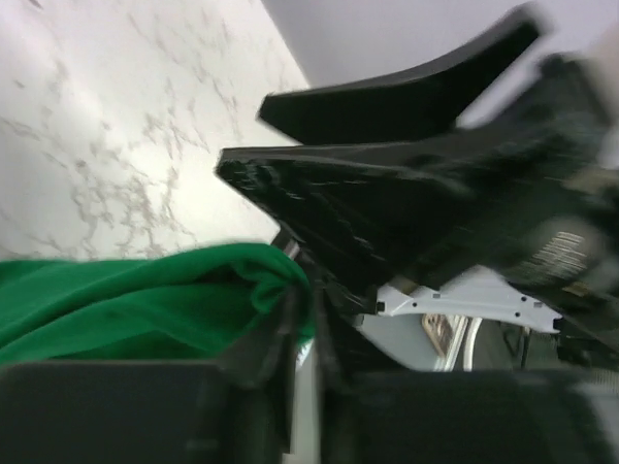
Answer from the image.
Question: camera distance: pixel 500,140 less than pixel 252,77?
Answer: Yes

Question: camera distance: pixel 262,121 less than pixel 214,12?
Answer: Yes

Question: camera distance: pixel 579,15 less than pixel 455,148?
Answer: No

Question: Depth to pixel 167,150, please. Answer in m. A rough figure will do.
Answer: Looks like 0.46 m.

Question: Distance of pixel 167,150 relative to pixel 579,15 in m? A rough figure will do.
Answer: roughly 0.50 m

